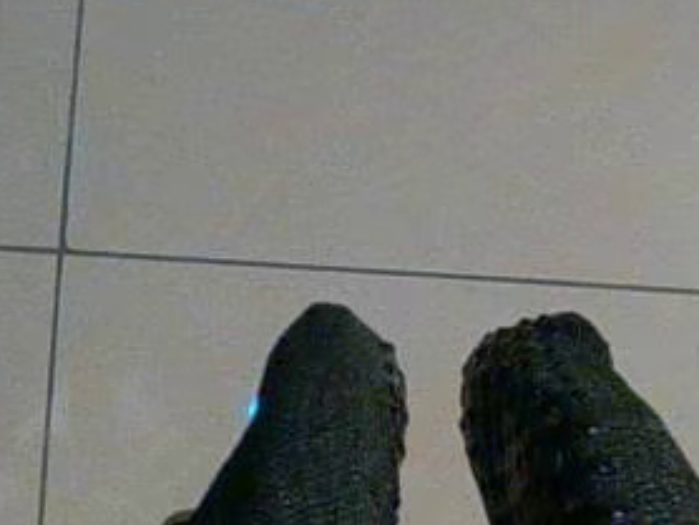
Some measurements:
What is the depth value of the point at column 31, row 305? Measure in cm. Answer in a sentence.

Seen from the camera, the point at column 31, row 305 lies at a depth of 66.1 cm.

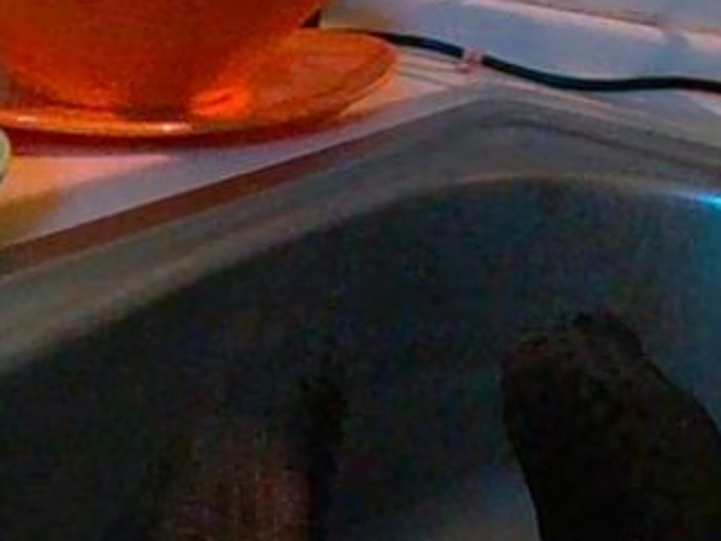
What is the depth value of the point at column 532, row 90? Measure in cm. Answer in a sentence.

Seen from the camera, the point at column 532, row 90 lies at a depth of 46.7 cm.

